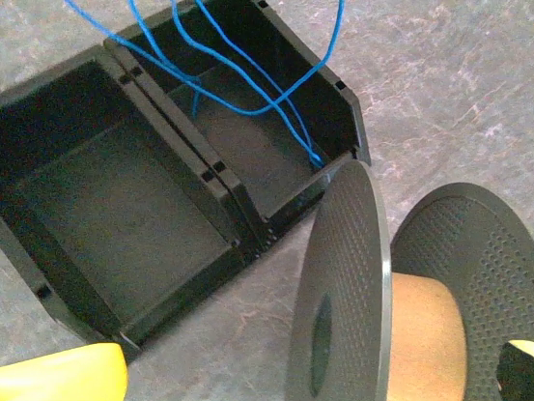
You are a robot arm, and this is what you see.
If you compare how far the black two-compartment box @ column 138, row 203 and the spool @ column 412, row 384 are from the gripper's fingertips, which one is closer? spool
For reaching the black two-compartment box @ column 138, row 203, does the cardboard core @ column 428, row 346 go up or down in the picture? up
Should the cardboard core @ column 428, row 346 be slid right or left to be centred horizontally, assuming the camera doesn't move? left
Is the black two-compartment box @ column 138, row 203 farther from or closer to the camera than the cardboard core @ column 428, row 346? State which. farther
